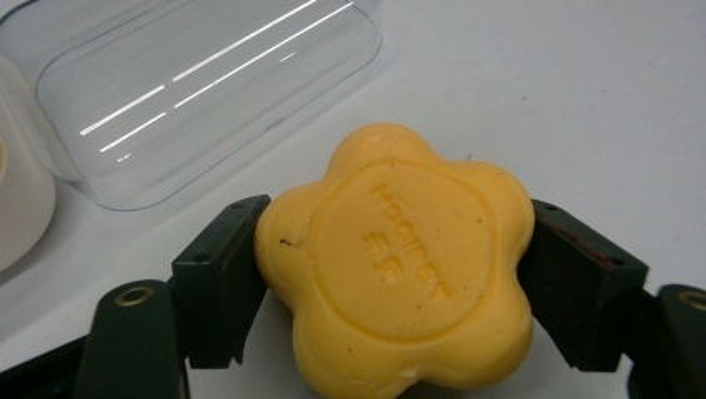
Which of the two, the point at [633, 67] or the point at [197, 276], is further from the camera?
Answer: The point at [633, 67]
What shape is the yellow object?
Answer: It is shaped like a flower with five rounded petals.
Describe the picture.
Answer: A dark gripper holds a yellow flower-shaped object with raised lettering over a white surface, with a clear plastic container and part of a white rounded object behind it.
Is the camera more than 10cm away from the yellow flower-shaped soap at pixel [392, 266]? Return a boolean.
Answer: False
